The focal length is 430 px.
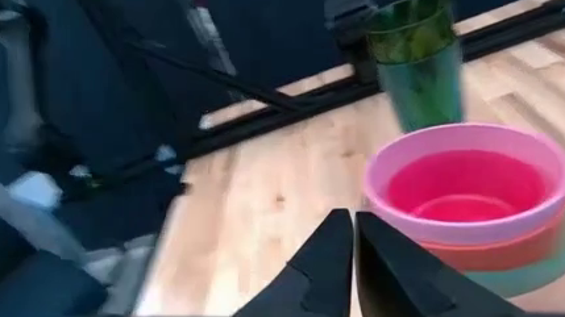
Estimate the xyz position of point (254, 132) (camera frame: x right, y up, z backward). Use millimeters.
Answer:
(-48, 47, -773)

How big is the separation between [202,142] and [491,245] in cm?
61.7

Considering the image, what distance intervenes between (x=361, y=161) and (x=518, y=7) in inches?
21.05

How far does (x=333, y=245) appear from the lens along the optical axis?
0.082 metres

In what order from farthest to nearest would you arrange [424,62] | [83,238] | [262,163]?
[83,238] → [262,163] → [424,62]

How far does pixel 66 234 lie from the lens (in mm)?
1299

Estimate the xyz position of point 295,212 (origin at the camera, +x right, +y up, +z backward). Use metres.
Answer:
(0.018, -0.069, -0.544)

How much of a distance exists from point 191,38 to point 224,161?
42.69 inches

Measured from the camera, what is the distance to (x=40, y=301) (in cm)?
102.8

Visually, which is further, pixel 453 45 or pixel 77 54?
pixel 77 54

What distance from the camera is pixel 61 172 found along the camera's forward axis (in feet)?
2.653

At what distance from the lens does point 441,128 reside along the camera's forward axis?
1.239ft

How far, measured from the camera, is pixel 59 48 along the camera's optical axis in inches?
60.56

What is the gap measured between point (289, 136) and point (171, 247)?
10.43 inches

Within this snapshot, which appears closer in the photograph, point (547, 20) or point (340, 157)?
point (340, 157)

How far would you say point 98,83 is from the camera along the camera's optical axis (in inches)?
62.95

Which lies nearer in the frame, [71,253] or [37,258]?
[37,258]

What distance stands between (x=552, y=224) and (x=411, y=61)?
203mm

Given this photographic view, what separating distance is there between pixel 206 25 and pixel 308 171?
121.6cm

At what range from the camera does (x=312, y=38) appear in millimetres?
1642

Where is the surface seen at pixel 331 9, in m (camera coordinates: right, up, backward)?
(0.077, 0.231, -0.661)

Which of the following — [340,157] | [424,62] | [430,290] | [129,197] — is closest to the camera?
[430,290]

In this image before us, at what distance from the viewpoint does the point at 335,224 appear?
0.094 meters
